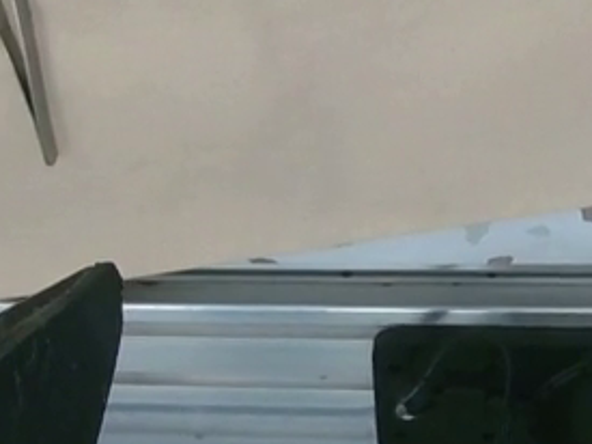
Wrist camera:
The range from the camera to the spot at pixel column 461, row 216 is 32 cm.
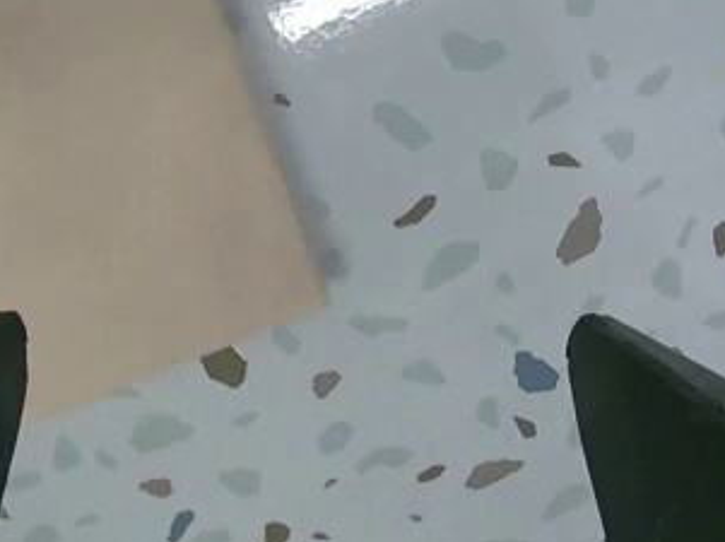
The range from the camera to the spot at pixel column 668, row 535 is 11 cm.
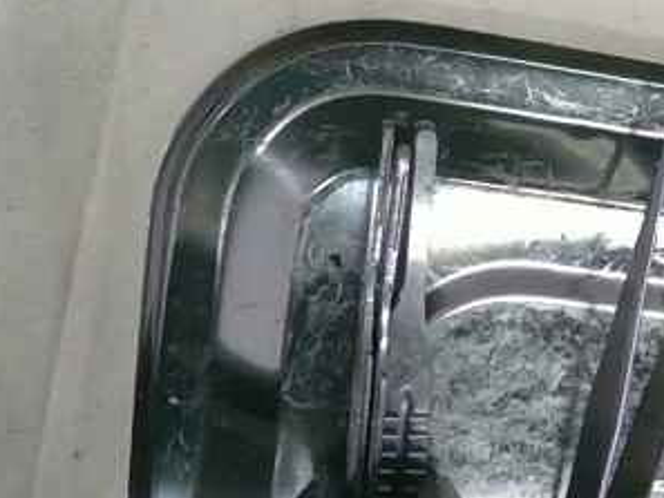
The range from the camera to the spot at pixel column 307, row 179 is 14 cm.
